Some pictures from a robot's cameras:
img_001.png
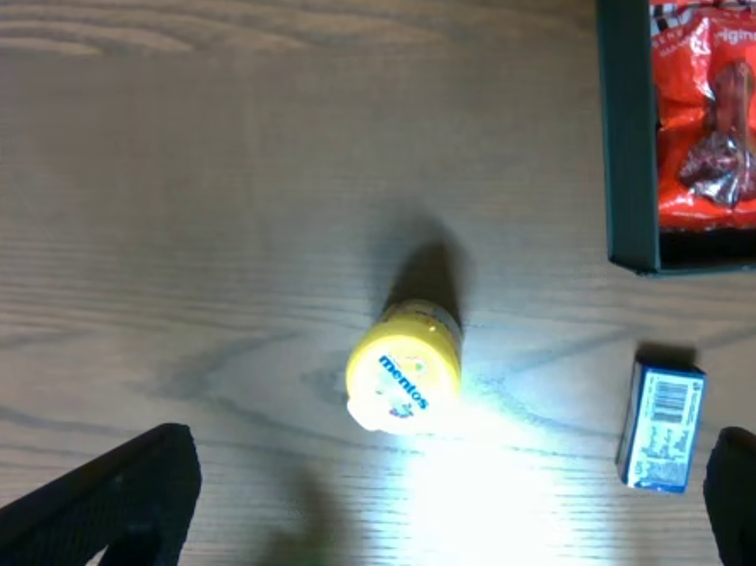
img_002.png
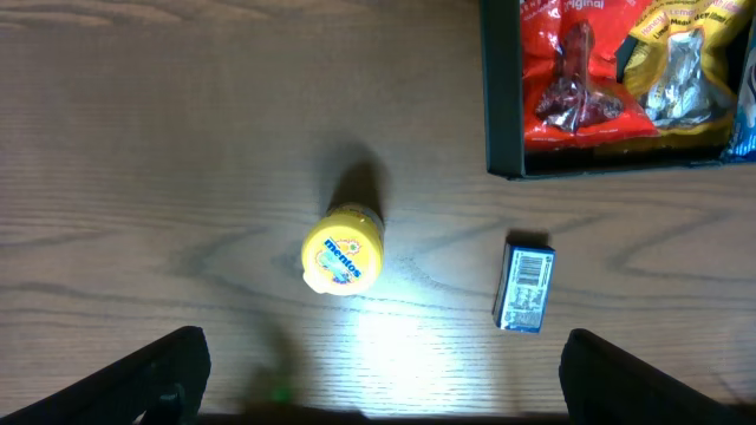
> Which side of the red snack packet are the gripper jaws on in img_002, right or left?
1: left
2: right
1
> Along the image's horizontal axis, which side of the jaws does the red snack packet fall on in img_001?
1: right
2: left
1
